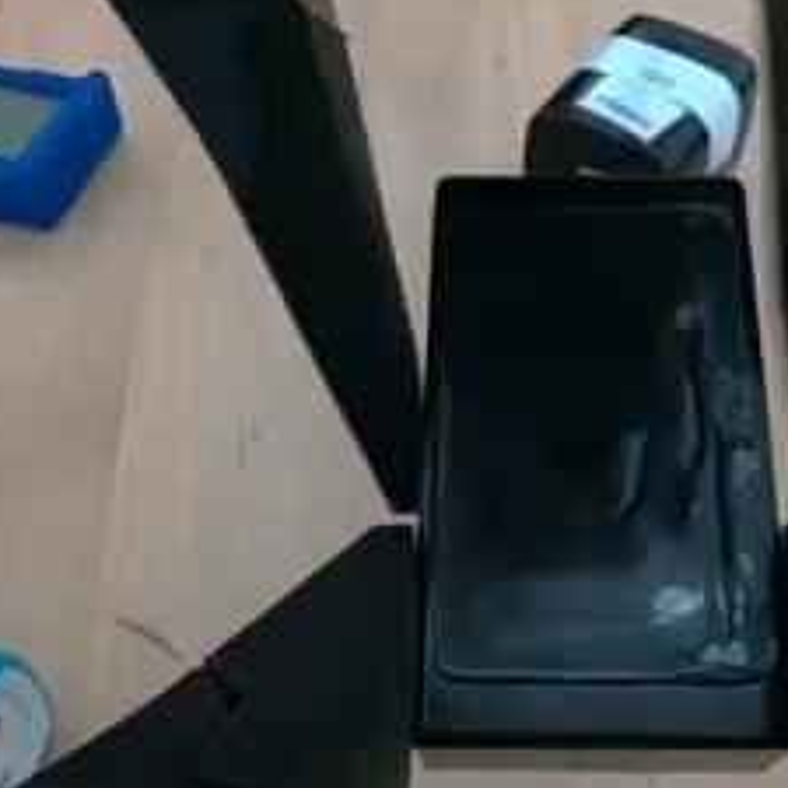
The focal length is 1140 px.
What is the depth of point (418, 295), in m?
0.22
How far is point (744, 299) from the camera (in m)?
0.12
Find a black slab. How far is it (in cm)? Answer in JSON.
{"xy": [600, 457], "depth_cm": 10.9}
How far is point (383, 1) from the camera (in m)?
0.29
